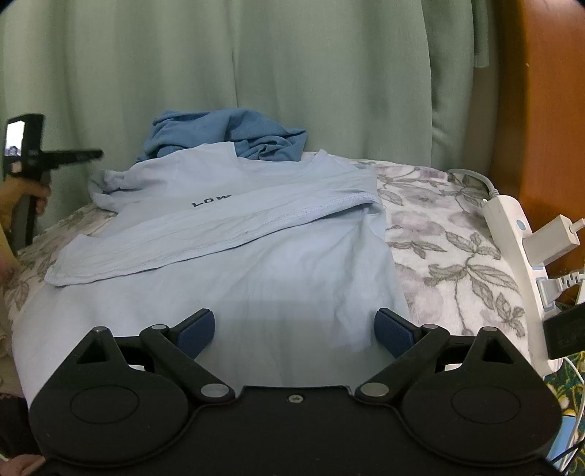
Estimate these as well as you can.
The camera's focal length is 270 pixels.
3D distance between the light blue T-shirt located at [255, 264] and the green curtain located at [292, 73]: 0.407 metres
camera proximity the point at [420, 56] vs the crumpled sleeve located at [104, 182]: the point at [420, 56]
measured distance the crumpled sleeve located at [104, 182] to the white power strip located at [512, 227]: 0.565 metres
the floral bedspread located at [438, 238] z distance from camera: 0.244 metres
